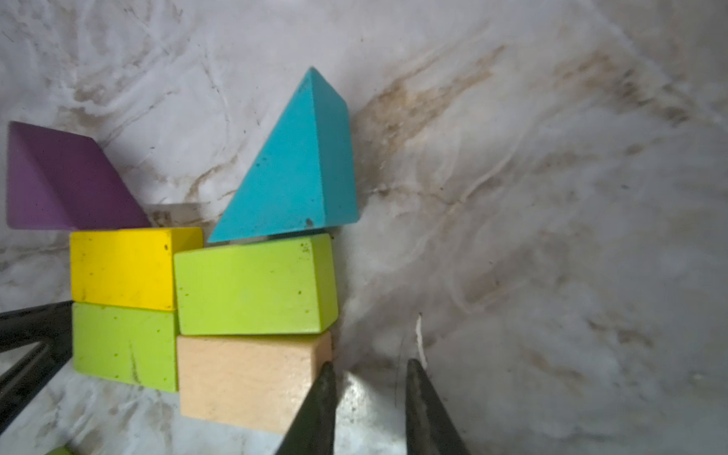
<question>How far is the surface at (79,49) from where the picture was taken?</question>
<answer>14.4 centimetres</answer>
<question>Which is at less depth: the surface at (272,83) or the surface at (693,373)?</question>
<answer>the surface at (693,373)</answer>
<question>camera-to-surface at (61,68) minus camera-to-surface at (532,327)?</question>
<answer>6.3 centimetres</answer>
<question>Depth estimate for the surface at (541,52), please.</question>
<answer>8.2 centimetres</answer>
